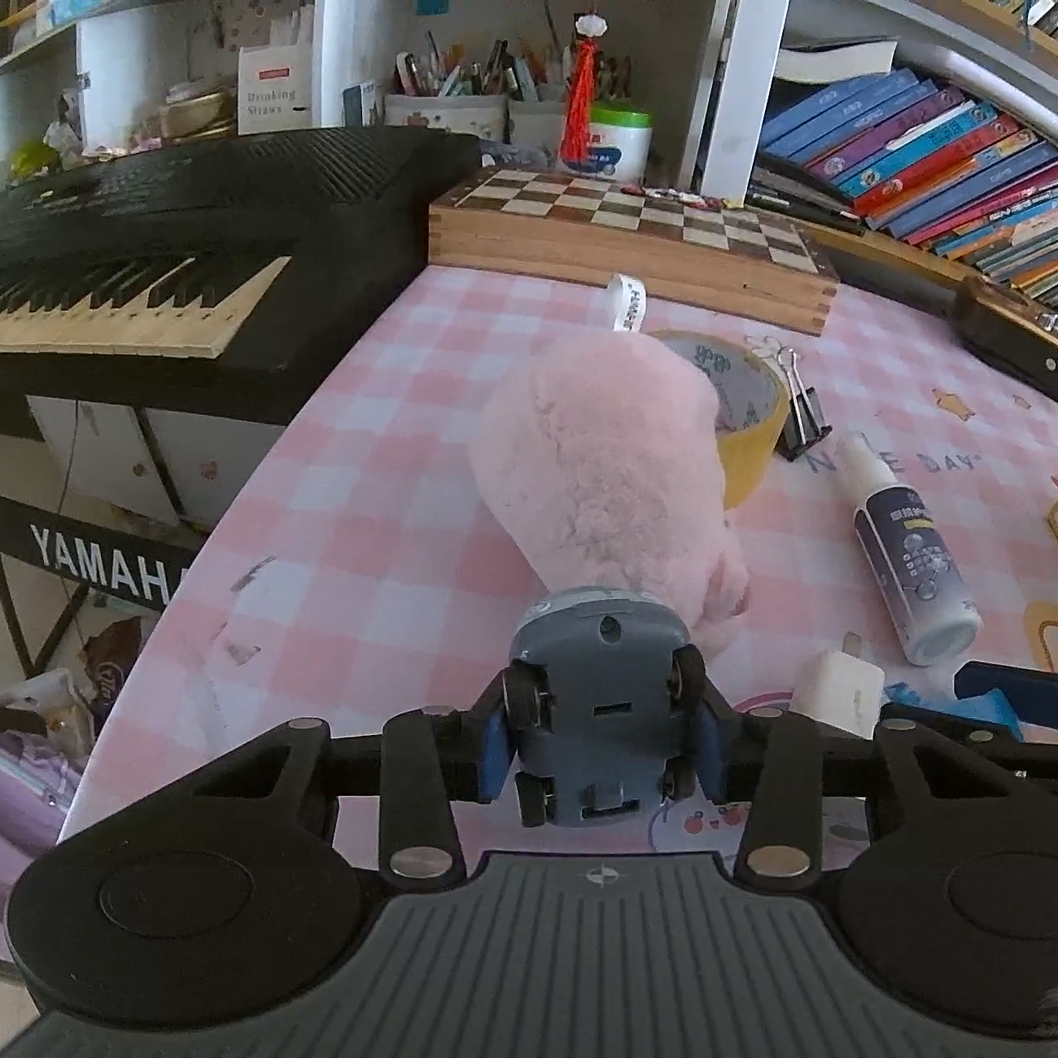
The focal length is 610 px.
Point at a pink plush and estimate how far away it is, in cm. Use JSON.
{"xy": [596, 461], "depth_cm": 16.3}
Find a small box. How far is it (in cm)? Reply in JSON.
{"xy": [275, 79], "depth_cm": 45.9}
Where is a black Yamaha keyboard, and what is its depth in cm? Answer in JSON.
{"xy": [198, 277], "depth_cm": 32.4}
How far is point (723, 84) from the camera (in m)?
0.385
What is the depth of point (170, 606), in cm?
18.4
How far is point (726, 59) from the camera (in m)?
0.371
